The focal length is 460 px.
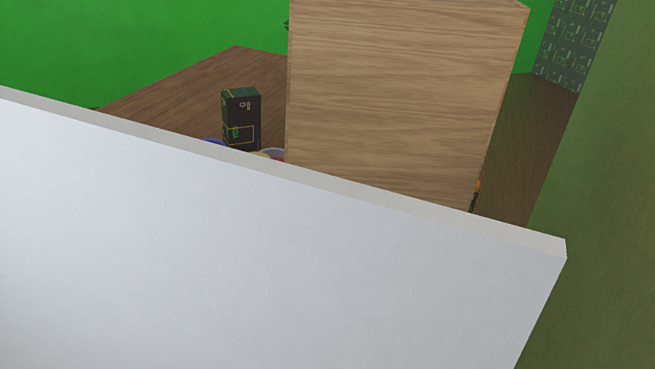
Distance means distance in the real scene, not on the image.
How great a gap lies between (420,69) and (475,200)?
0.476 meters

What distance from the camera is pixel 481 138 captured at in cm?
63.0

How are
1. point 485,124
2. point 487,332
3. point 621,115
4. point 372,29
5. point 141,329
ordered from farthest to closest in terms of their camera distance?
point 621,115
point 485,124
point 372,29
point 141,329
point 487,332

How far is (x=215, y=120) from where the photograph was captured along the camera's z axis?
1.353 meters

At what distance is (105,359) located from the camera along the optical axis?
0.558 meters

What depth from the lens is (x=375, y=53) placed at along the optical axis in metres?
0.568

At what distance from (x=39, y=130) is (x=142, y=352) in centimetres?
26.8

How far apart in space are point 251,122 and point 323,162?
566 millimetres

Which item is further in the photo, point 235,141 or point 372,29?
point 235,141

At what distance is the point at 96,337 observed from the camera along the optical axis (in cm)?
53.9

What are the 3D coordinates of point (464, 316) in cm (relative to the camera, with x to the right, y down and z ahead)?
(9.6, 9.2, 32.1)

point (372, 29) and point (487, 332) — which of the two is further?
point (372, 29)

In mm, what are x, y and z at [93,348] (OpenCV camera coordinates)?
(-284, 199, 555)

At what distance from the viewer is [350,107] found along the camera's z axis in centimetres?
60.8

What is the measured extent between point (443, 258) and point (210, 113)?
3.943 ft

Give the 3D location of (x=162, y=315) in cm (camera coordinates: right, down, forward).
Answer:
(-16.6, 13.3, 46.2)

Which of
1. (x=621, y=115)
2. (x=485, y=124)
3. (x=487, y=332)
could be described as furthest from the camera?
(x=621, y=115)

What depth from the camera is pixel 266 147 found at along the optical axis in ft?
4.071

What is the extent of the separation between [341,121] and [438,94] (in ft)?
0.433

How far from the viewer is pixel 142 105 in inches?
55.15

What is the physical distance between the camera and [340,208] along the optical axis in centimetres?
31.4

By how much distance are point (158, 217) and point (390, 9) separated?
1.161 ft
